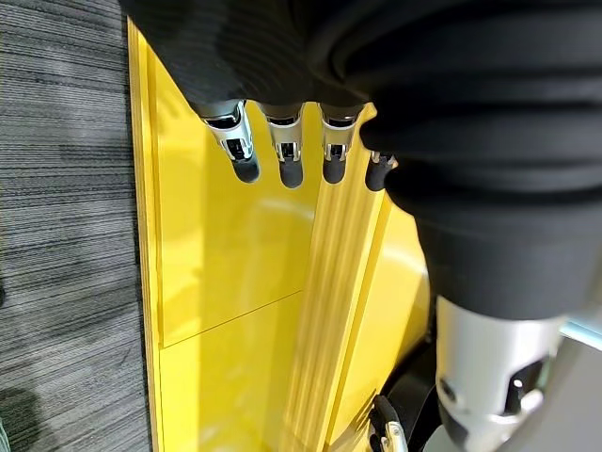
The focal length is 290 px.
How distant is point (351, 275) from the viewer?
0.186 metres

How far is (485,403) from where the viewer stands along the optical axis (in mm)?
69

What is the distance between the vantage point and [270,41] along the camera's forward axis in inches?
2.56

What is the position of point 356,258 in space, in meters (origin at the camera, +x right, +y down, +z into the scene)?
(0.030, 0.009, 0.182)

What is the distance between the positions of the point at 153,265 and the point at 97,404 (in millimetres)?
482

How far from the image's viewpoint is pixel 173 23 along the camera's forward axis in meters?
0.064

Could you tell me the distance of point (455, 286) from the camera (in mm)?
62

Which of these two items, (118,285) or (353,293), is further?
(118,285)

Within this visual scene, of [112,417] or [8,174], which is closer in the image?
[8,174]

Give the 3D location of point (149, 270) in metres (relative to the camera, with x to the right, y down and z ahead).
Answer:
(-0.258, 0.044, 0.481)

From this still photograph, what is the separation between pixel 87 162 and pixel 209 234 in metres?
0.263

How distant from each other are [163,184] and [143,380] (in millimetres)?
596

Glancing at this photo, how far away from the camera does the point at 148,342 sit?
546mm

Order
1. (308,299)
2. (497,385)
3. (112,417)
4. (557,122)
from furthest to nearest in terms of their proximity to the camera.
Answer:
(112,417), (308,299), (497,385), (557,122)

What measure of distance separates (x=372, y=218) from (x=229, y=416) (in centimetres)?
77.7

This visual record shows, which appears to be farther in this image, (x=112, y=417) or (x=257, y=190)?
(x=112, y=417)

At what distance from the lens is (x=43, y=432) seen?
0.626 metres

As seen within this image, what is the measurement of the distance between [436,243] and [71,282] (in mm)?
724

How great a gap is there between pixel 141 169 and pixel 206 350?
384 mm

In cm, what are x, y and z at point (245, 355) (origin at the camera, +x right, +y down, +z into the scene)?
(-15.3, 27.6, 72.8)

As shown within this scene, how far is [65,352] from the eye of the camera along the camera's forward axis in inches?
24.16

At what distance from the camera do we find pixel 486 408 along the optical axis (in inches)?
2.74

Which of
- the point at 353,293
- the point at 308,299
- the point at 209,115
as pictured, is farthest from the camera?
the point at 308,299
